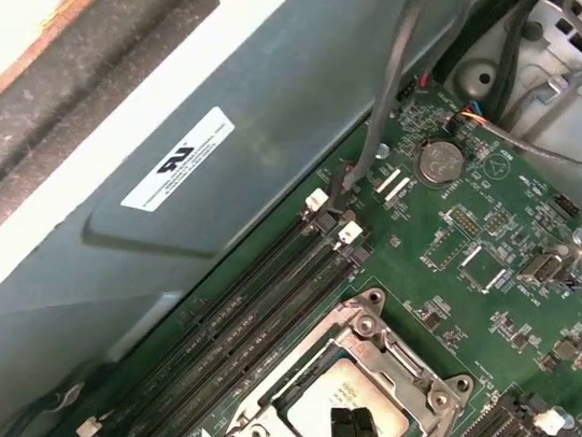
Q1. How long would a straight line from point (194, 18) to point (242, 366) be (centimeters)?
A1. 16.5

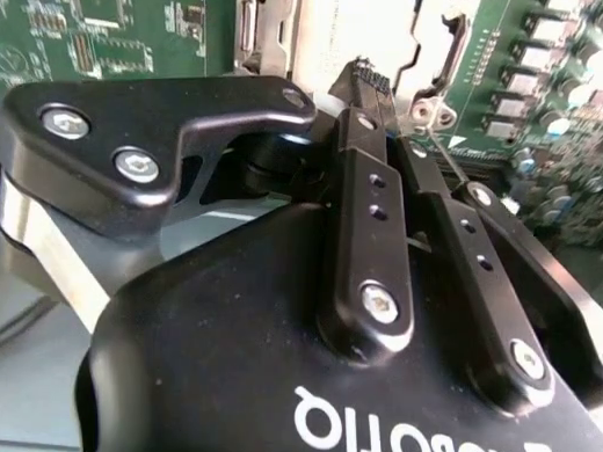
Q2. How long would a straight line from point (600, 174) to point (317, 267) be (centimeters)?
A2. 19.8

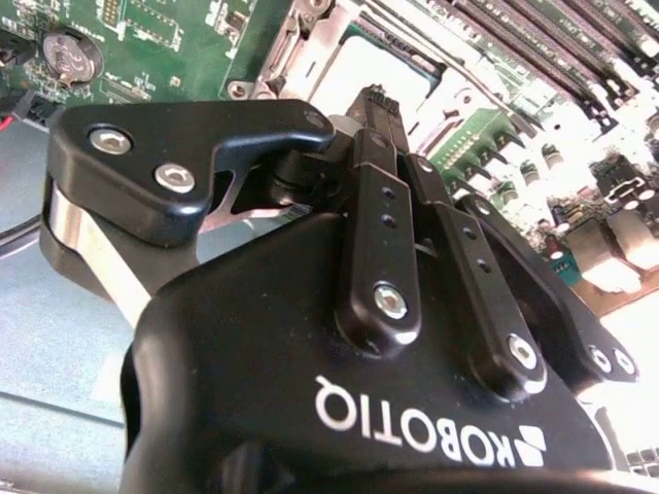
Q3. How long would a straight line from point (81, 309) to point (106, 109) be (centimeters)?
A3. 11.0

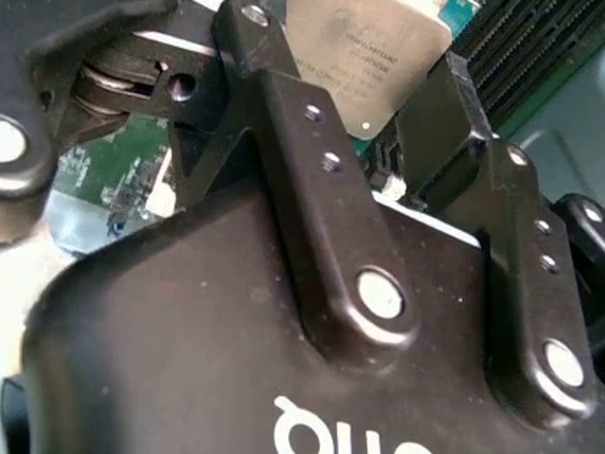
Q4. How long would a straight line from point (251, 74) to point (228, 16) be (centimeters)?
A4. 2.0

